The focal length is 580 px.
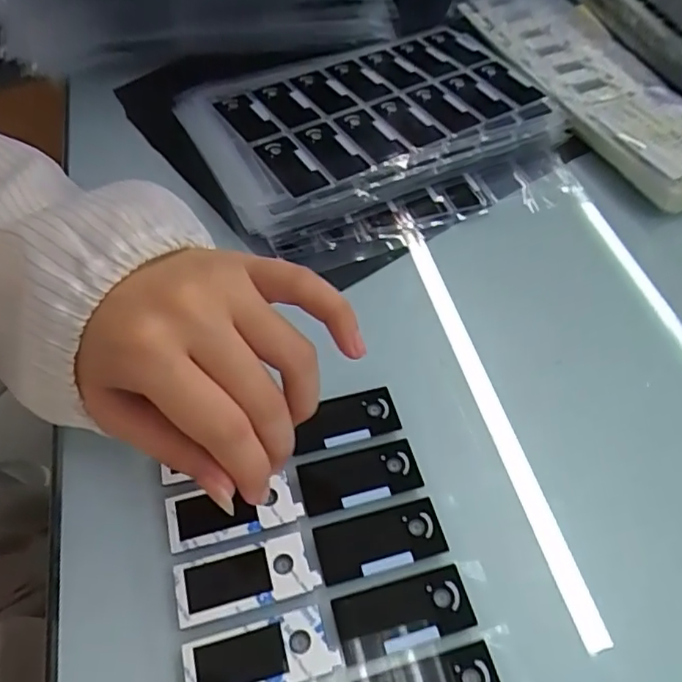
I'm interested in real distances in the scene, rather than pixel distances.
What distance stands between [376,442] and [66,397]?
0.485 feet

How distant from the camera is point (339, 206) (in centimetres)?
38.1

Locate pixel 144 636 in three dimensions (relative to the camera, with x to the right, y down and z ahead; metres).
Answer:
(-0.085, 0.128, 0.253)

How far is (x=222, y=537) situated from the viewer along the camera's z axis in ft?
0.89

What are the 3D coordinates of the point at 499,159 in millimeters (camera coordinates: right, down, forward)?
(115, -131, 421)

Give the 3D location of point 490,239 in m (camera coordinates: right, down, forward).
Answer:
(0.107, -0.073, 0.416)

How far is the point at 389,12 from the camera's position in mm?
480

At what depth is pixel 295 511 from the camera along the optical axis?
27.9 cm

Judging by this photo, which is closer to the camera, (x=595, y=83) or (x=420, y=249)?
(x=420, y=249)

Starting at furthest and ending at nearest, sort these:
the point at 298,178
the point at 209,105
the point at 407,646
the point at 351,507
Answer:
the point at 209,105 → the point at 298,178 → the point at 351,507 → the point at 407,646

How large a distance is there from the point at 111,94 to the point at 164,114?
0.07 m

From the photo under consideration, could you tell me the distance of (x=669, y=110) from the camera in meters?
0.43

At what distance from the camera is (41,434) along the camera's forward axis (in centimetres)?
53.7

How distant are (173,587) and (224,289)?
13.8 centimetres

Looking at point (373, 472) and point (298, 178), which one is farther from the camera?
point (298, 178)

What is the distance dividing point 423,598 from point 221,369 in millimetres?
139

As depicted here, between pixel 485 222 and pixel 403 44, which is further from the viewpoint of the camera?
pixel 403 44

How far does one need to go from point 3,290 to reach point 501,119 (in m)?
0.34

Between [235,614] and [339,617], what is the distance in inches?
1.77

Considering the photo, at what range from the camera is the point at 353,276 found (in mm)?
368

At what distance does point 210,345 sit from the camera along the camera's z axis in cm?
21.2

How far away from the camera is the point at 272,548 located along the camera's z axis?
0.27 m

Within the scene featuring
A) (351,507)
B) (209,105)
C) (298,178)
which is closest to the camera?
(351,507)
